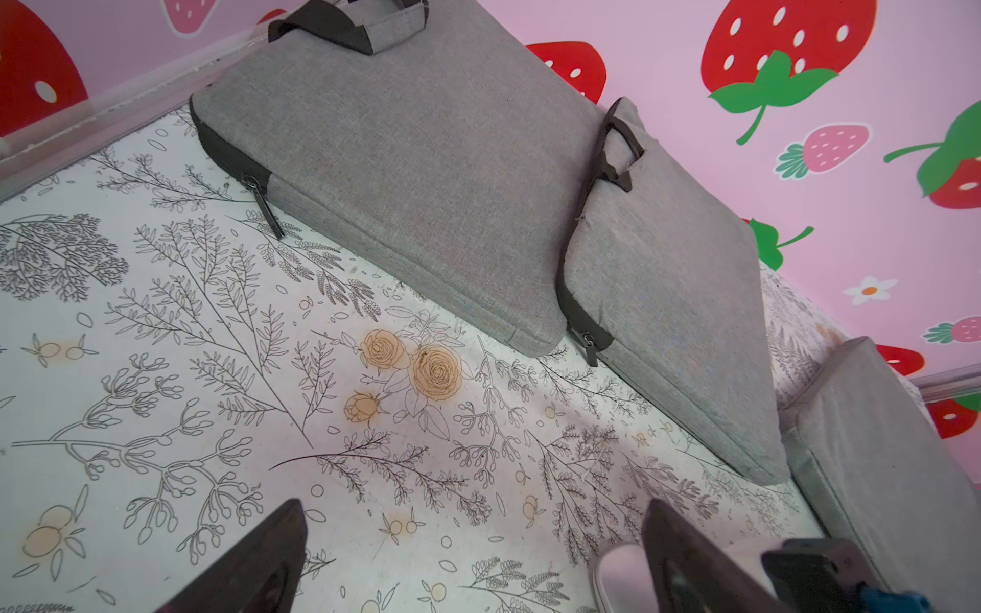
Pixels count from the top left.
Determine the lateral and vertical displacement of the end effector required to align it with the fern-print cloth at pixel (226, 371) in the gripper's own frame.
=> Left: 5.5in, down: 0.9in
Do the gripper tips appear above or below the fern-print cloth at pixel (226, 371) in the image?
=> Below
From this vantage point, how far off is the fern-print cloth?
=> About 7.4in
